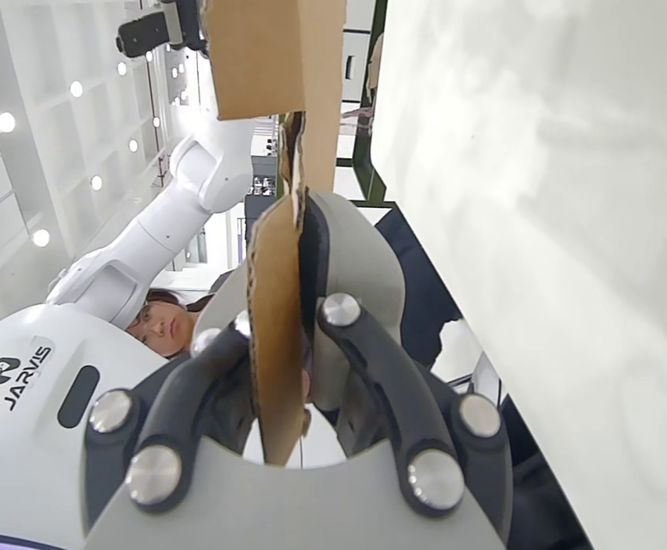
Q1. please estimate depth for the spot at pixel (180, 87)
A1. 251.6 inches.

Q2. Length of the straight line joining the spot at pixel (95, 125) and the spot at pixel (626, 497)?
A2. 275.6 inches.

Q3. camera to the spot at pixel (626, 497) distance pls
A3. 8.9 inches.

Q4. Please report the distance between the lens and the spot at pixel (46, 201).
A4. 179.3 inches.

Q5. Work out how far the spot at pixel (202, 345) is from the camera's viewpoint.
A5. 3.4 inches.

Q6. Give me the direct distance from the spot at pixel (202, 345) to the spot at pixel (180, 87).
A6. 306.8 inches.

